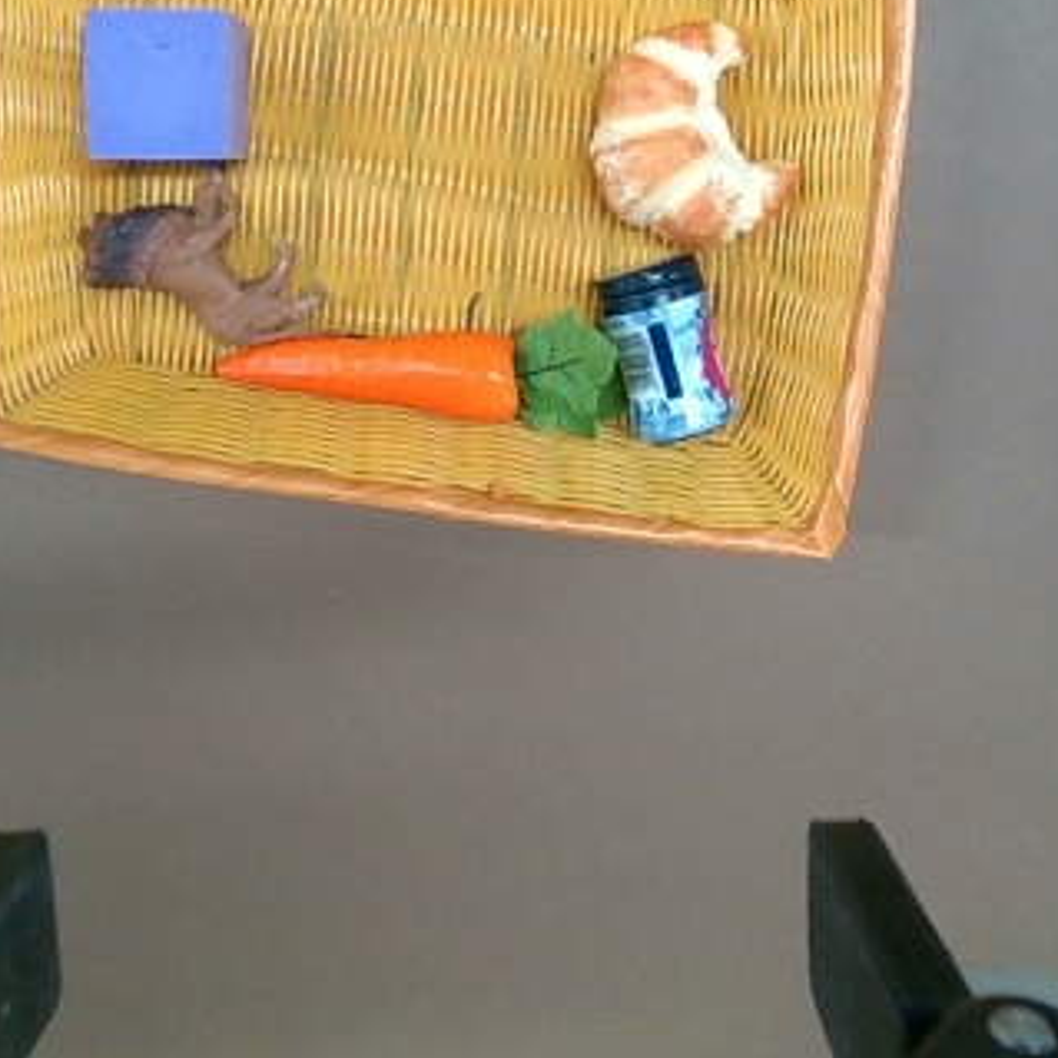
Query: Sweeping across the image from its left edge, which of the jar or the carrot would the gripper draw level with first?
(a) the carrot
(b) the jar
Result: a
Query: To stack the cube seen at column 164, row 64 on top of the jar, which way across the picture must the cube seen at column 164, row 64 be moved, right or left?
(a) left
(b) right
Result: b
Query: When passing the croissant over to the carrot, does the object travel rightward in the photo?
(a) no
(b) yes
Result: a
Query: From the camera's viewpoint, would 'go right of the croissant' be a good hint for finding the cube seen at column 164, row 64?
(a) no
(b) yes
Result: a
